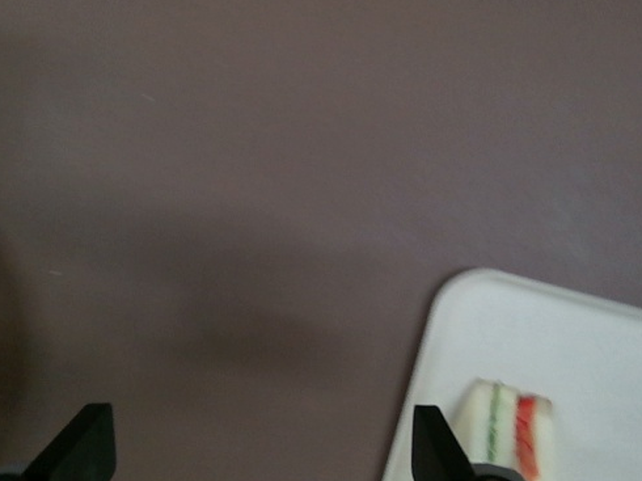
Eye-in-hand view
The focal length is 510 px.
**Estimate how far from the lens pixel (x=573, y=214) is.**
33.3 centimetres

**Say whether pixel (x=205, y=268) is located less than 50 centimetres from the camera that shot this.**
yes

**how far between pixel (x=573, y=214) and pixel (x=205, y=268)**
24.7 centimetres

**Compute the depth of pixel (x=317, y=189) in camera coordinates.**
34.5 centimetres

